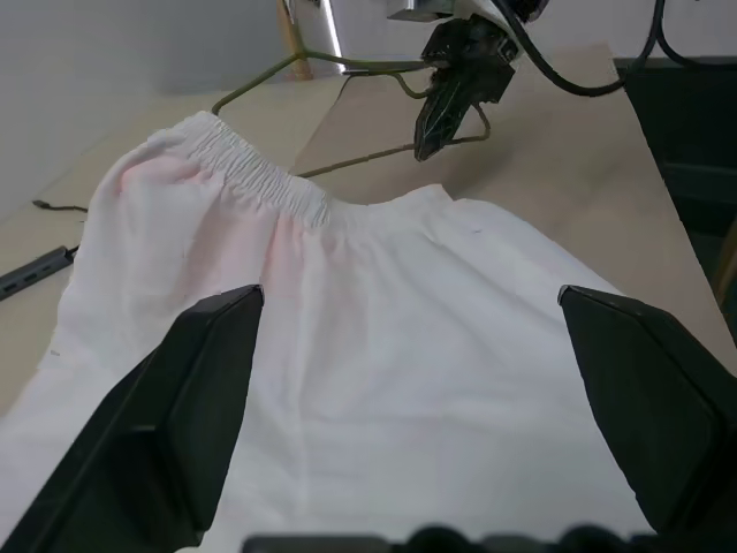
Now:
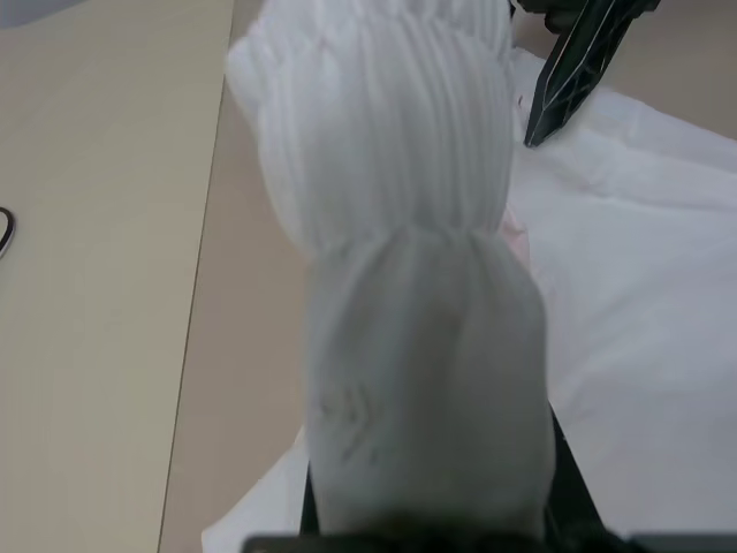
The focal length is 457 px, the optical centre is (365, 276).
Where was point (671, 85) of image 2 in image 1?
[601, 260]
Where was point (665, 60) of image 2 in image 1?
[604, 241]
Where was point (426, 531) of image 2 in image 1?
on the gripper
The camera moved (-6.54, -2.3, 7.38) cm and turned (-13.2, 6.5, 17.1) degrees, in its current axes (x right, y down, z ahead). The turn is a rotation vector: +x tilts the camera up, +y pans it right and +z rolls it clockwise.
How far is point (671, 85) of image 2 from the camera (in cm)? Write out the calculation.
Match in image 1: (601, 260)
Lens distortion: small
Corrected for the turn = (601, 260) rotated by (13.2, -6.5, -17.1) degrees = (519, 94)
Shift in x = 519 − 671 = -152 px
Pixels from centre = 519 − 365 = 154 px
Depth = (focal length × move right − pixels from centre × move ahead) / shift = (457 × (-6.54) − 154 × 7.38) / (-152) = (-2988.78 − 1136.52) / (-152) = -4125.3 / (-152) = 27.1 cm
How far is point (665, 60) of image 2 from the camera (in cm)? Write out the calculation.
Match in image 1: (604, 241)
Lens distortion: small
Corrected for the turn = (604, 241) rotated by (13.2, -6.5, -17.1) degrees = (518, 74)
Shift in x = 518 − 665 = -147 px
Pixels from centre = 518 − 365 = 153 px
Depth = (focal length × move right − pixels from centre × move ahead) / shift = (457 × (-6.54) − 153 × 7.38) / (-147) = (-2988.78 − 1129.14) / (-147) = -4117.92 / (-147) = 28.0 cm
